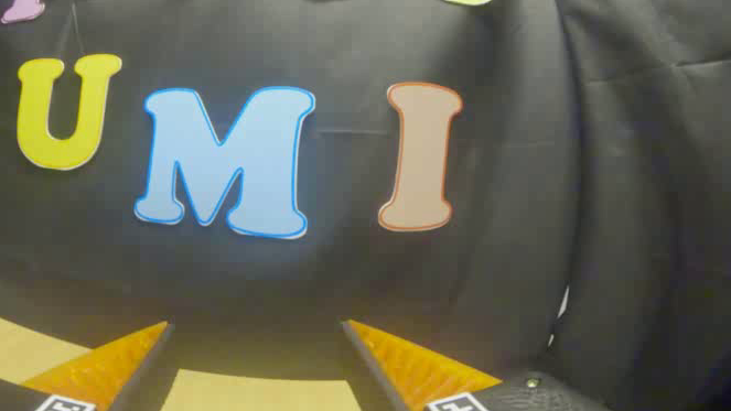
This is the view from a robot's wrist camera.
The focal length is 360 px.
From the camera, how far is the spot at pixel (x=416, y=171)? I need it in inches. 26.6 inches
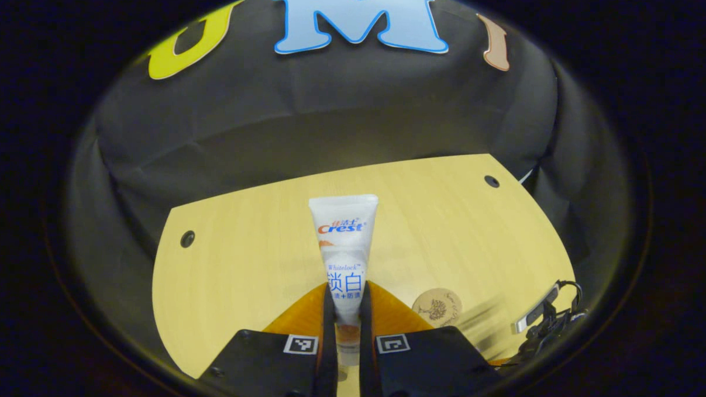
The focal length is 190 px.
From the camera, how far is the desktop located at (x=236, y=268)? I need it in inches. 12.0 inches
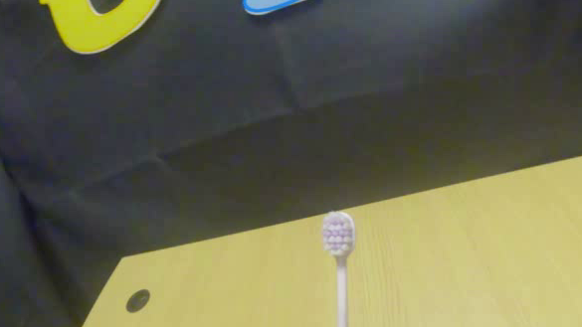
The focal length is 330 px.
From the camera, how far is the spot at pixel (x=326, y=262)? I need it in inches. 16.0 inches
